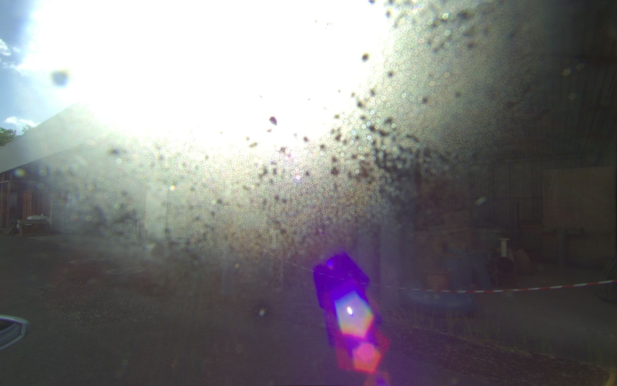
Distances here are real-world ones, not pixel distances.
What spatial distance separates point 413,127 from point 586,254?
6.82 m

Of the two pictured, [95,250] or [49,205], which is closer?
[95,250]

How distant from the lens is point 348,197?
13.5 meters

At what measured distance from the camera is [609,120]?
9744 mm

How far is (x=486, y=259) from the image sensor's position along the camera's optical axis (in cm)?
682

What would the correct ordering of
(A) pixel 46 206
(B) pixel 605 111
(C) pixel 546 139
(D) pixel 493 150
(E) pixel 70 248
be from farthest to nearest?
(A) pixel 46 206 → (D) pixel 493 150 → (C) pixel 546 139 → (E) pixel 70 248 → (B) pixel 605 111

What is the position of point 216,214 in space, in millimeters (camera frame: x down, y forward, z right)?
(337, 7307, -2141)

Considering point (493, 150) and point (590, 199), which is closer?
point (590, 199)

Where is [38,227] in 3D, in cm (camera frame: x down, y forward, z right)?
(149, 1711, -1466)

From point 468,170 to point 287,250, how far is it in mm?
13823

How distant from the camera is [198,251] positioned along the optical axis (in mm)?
6448

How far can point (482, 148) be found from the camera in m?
14.7

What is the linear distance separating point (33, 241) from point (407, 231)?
1637 centimetres

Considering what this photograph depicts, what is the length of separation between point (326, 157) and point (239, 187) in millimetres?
9571

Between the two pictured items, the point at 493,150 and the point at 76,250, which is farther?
the point at 493,150

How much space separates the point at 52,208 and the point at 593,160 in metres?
30.2

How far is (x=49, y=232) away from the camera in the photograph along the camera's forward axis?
683 inches

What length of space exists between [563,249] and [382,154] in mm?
7447

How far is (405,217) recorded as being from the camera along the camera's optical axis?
5079 millimetres

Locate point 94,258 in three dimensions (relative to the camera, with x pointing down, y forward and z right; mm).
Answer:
(1686, 9230, -6277)

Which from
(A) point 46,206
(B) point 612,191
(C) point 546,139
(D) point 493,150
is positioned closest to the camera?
(B) point 612,191

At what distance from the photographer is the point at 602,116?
1051 cm

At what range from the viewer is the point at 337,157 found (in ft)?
59.7
